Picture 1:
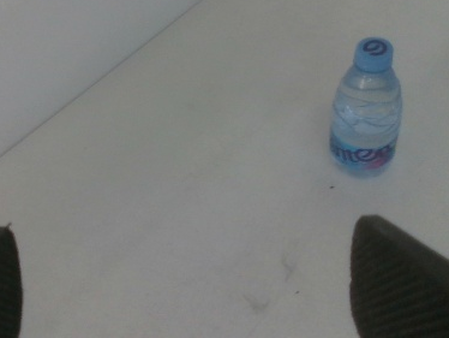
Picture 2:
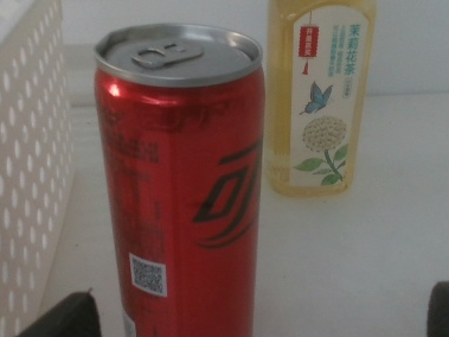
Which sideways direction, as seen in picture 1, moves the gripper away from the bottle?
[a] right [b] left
b
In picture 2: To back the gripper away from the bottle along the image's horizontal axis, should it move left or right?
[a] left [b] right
a
